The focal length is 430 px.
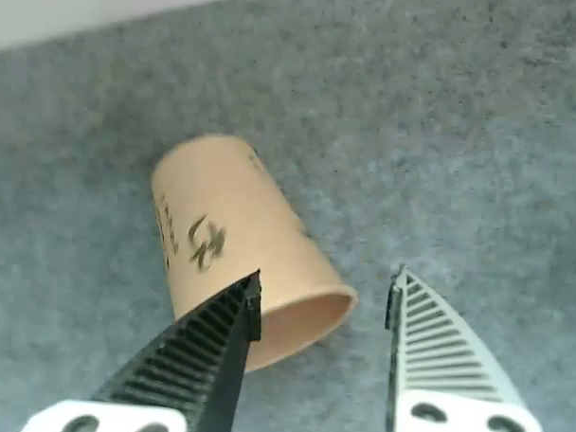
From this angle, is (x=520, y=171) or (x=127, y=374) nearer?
(x=127, y=374)

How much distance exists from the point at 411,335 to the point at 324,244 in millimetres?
117

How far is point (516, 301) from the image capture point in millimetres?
184

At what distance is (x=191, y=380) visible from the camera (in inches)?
3.49

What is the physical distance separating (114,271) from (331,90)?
0.520 ft

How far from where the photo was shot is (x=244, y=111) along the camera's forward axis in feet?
0.81

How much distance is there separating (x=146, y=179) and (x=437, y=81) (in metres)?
0.17

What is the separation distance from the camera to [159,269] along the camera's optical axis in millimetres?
235

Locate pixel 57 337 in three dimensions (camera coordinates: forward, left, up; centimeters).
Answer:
(24.2, 13.0, -6.9)

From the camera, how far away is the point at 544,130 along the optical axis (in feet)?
0.66

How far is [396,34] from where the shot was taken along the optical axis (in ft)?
0.77

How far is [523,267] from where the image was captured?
0.611 ft

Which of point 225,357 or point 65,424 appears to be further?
point 225,357

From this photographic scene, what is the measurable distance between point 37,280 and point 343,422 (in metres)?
0.19

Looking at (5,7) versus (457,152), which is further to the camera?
(5,7)

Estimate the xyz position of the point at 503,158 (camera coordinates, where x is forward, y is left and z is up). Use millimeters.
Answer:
(201, -100, 27)

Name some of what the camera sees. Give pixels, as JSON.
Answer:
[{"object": "tipped cup", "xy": [227, 227]}]

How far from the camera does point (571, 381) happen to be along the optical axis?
0.559 feet
